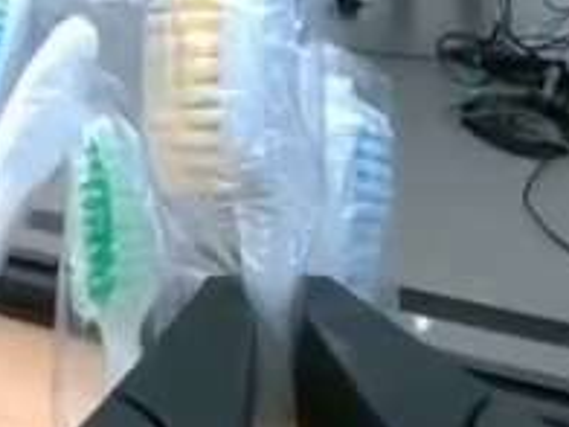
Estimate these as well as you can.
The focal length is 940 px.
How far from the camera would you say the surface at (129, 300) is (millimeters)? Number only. 129
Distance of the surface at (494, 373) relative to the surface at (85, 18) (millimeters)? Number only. 202
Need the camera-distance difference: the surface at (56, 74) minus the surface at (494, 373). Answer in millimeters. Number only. -155
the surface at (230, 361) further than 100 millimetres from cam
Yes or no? no
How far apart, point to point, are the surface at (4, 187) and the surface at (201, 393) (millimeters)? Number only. 105
